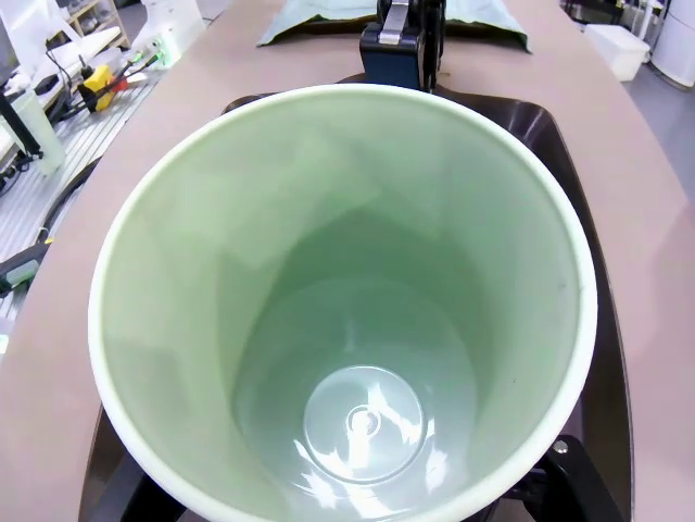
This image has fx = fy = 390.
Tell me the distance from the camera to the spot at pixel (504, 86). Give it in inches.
14.2 inches
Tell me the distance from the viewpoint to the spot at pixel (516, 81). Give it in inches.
14.5 inches
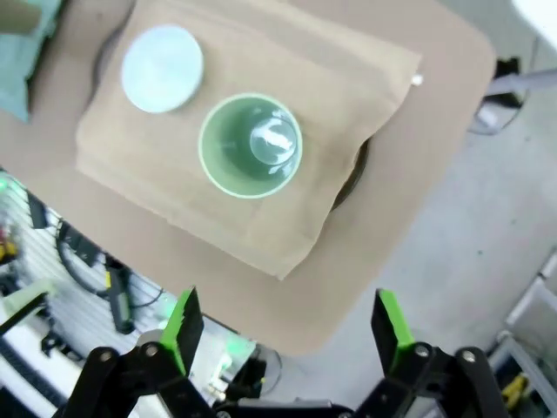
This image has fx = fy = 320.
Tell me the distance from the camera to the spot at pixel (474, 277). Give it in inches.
52.9 inches
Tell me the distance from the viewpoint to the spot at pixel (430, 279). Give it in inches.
54.1 inches
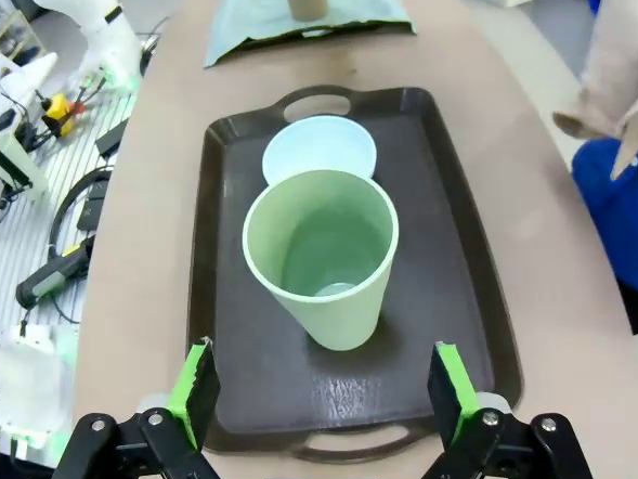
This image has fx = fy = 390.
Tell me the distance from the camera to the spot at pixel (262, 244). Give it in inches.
9.5 inches
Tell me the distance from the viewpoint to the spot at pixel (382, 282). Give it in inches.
8.6 inches
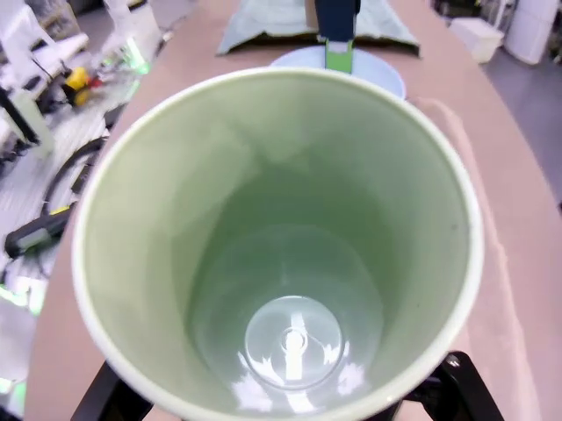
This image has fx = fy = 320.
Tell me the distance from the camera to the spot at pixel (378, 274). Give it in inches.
5.2 inches
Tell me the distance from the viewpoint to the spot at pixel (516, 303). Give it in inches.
9.3 inches
